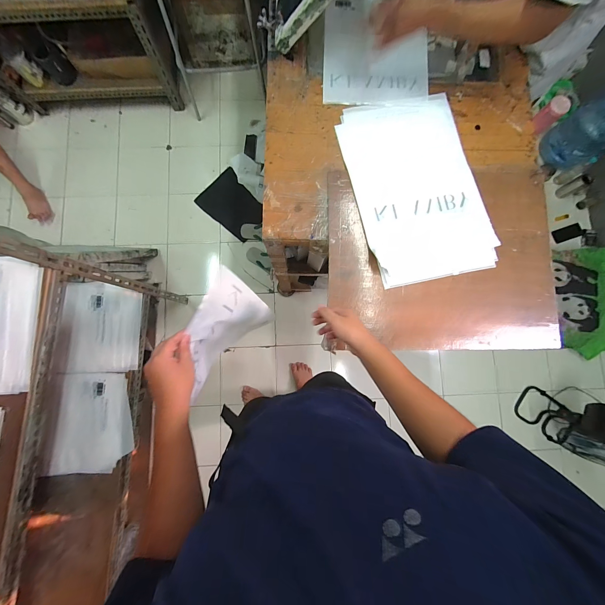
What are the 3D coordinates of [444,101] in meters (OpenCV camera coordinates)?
(0.403, -0.572, 0.756)

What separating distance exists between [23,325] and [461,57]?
1393mm

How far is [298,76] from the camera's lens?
0.765 metres

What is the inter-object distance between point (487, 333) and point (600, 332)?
1.315 m

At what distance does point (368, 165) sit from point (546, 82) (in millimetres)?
656

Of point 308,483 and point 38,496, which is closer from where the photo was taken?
point 308,483

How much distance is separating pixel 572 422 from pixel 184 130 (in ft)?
9.005

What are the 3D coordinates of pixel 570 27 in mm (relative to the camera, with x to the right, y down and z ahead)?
(679, -698, 673)

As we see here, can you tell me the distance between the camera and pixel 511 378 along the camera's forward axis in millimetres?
1502

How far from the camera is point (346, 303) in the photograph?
662 mm

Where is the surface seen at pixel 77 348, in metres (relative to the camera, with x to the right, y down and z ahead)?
(-0.867, 0.179, 1.024)

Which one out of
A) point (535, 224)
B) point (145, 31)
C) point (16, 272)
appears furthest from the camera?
point (145, 31)

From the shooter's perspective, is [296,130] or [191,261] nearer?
[296,130]

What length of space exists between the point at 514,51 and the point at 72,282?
167.8 cm

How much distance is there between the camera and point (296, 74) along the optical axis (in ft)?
2.512

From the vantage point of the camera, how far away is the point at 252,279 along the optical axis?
1.561 metres

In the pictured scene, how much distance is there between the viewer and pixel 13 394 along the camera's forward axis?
2.050 ft

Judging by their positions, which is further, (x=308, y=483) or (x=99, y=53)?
(x=99, y=53)

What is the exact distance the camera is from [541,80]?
80.3 cm

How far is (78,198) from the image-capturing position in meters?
1.596

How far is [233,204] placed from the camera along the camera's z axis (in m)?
1.572

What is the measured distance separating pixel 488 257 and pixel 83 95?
7.258ft

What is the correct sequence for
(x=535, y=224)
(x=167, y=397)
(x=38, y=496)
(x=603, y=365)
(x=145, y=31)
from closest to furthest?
(x=167, y=397) < (x=535, y=224) < (x=38, y=496) < (x=145, y=31) < (x=603, y=365)
